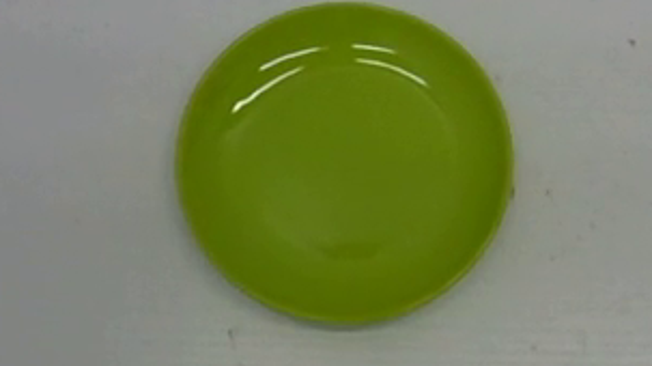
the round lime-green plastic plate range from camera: 38 centimetres.
